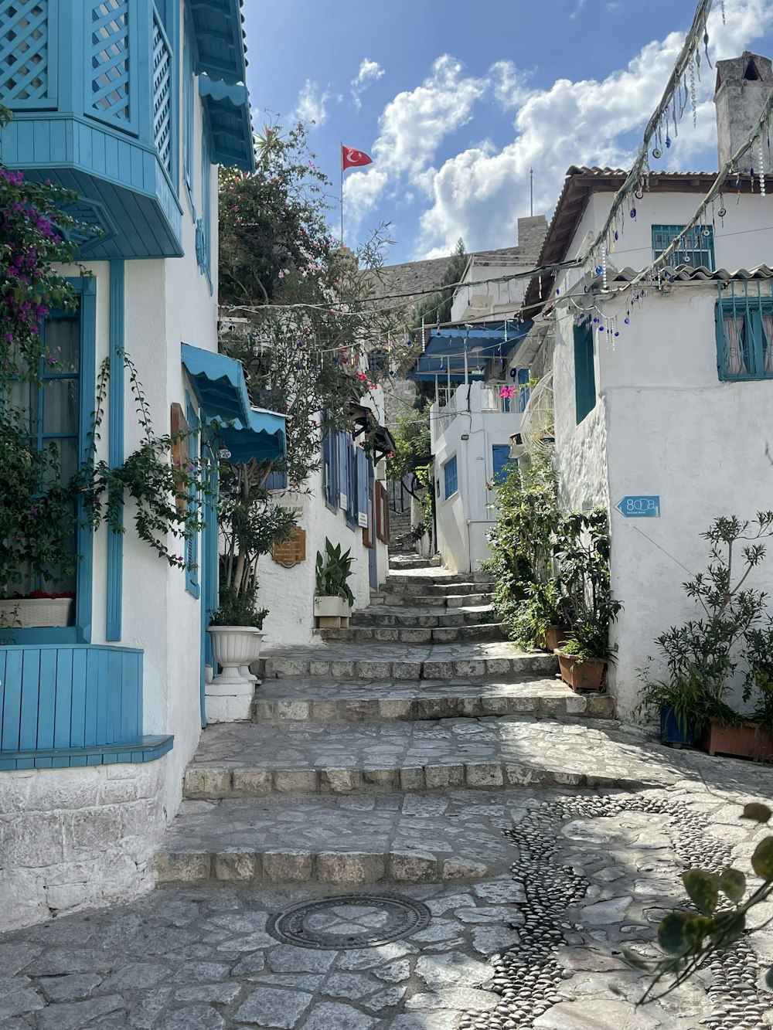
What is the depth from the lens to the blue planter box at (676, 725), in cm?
774.6
